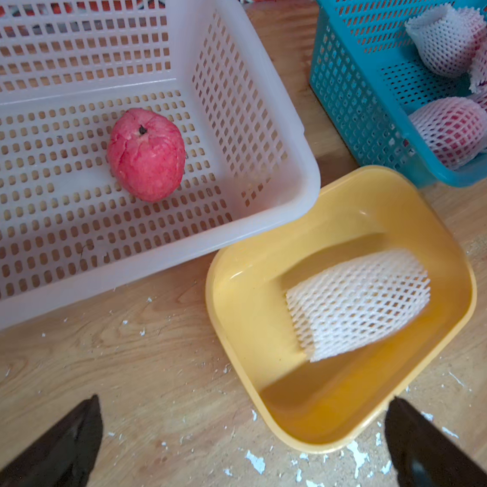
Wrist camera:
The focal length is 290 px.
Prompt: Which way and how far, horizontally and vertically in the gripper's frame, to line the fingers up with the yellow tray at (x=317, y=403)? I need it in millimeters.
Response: It's 67 millimeters to the right and 146 millimeters down in the gripper's frame.

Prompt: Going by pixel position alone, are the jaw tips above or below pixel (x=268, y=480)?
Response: In the 2D image, the jaw tips are above pixel (x=268, y=480).

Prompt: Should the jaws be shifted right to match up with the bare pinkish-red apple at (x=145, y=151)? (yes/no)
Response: No.

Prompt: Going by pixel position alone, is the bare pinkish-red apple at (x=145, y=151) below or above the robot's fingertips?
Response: In the shot, the bare pinkish-red apple at (x=145, y=151) is above the robot's fingertips.

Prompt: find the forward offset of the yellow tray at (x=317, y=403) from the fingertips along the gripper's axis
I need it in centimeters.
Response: Approx. 11.2 centimeters.

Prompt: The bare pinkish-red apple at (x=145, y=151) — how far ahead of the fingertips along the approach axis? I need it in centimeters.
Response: Around 18.1 centimeters to go.

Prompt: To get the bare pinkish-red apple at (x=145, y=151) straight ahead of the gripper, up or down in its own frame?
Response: Move up.

